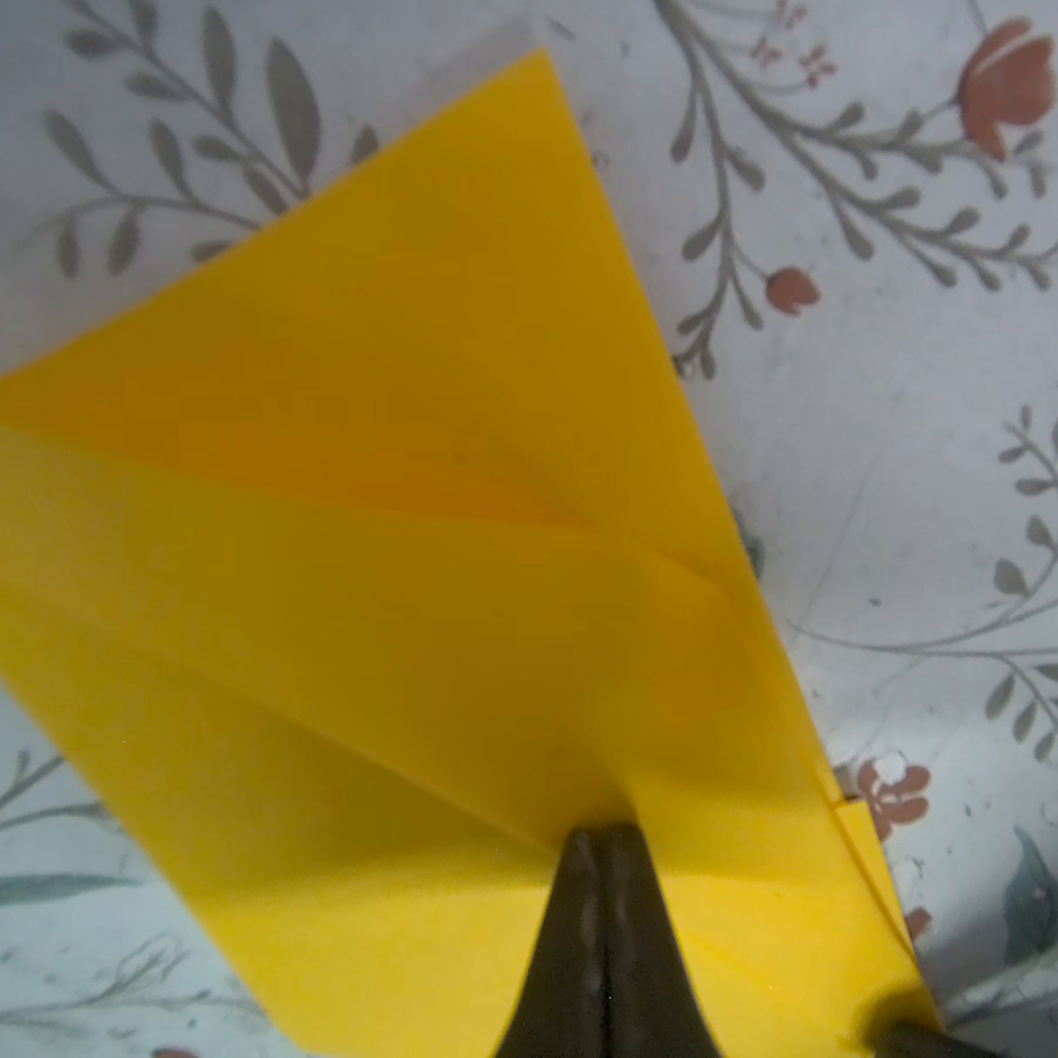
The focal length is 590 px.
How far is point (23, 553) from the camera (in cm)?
7.4
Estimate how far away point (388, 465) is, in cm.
7.3
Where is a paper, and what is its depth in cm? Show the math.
Position in the image: (408, 549)
Edges: (109, 808), (740, 539)
Size in the image = sqrt((740 - 109)^2 + (808 - 539)^2) = 686 px
Physical size: about 9.8 cm
Depth = focal length * physical size / size in the image = 590 * 9.8 / 686 = 8.4 cm
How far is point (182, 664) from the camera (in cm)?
8.0
